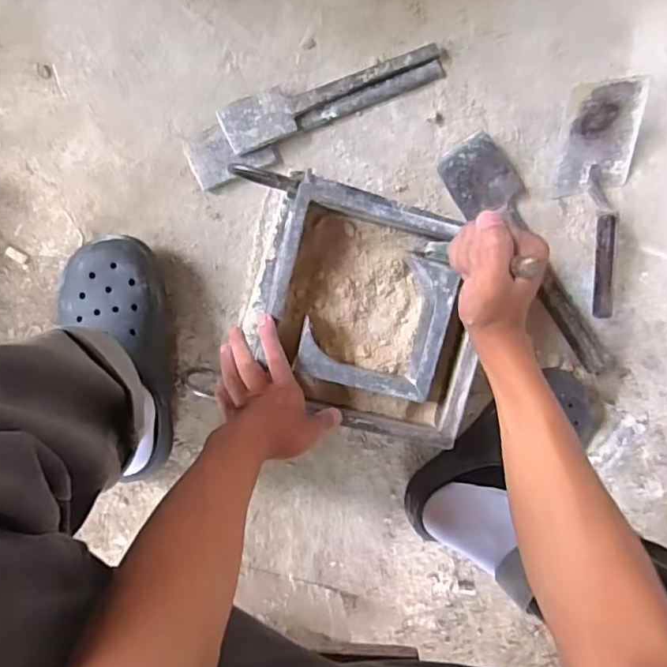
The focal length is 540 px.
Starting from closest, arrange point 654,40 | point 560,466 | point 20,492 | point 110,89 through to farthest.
point 20,492 < point 560,466 < point 110,89 < point 654,40

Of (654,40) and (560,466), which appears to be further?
(654,40)

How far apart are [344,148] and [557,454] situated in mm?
442

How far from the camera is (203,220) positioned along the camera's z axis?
65.0cm

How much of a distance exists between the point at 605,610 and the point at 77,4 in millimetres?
775

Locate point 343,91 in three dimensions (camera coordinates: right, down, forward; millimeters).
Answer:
(12, -288, 652)

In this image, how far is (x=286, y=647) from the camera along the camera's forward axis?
41.4 centimetres

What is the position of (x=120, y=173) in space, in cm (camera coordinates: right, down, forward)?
(-24.8, -18.6, 63.0)

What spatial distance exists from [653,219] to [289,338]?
0.519m

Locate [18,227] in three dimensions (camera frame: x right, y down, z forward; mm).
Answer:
(-361, -121, 617)

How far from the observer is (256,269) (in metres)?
0.665

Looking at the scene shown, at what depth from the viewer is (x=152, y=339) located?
583 millimetres

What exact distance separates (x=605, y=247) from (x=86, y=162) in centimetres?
62.9

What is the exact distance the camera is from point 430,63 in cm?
67.1

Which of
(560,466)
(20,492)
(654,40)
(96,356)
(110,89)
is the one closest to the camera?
(20,492)

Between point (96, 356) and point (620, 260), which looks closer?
point (96, 356)

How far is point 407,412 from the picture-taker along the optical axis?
2.001 ft

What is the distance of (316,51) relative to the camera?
66.5 cm

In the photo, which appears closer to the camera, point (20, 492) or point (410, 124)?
point (20, 492)

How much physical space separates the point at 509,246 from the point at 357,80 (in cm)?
36.6

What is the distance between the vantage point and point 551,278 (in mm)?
704

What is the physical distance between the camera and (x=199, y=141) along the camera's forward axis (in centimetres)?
63.7

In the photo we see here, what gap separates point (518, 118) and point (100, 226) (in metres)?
0.534
